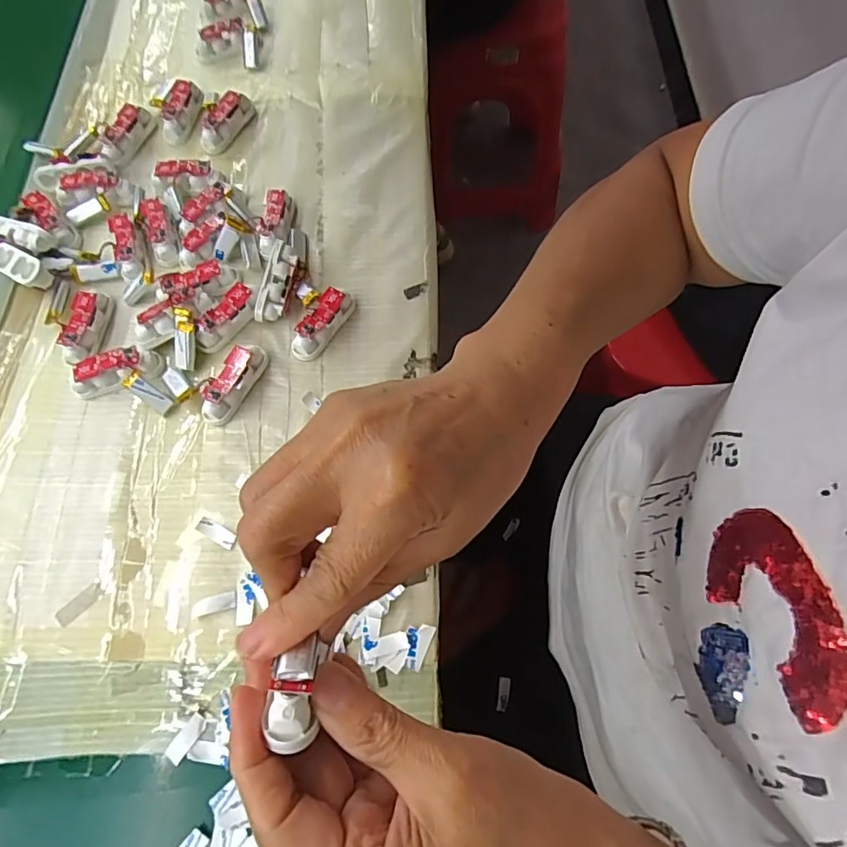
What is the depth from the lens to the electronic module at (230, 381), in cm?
36.8
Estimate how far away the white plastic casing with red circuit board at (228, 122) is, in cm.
46.2
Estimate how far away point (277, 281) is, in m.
0.384
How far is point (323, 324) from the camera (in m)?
0.376
